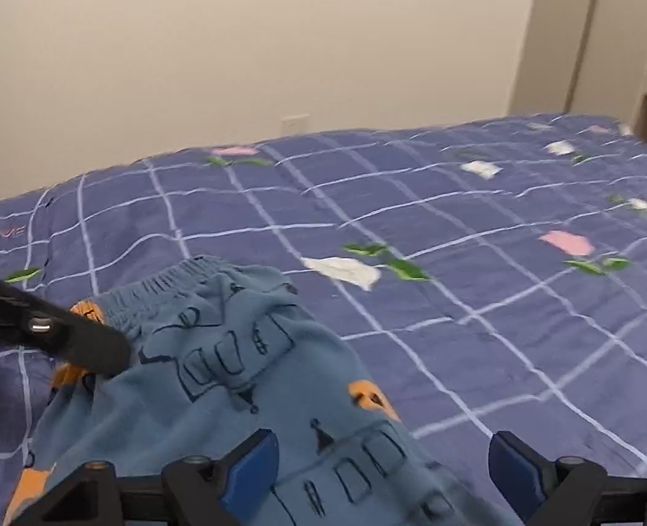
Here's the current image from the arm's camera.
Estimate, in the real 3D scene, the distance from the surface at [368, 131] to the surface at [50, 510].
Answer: 50.0 cm
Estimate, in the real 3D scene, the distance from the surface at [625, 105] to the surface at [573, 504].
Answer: 169.7 cm
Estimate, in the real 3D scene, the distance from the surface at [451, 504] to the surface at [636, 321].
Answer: 21.3 cm
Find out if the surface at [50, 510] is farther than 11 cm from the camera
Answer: Nope
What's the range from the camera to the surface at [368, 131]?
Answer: 51.3 cm
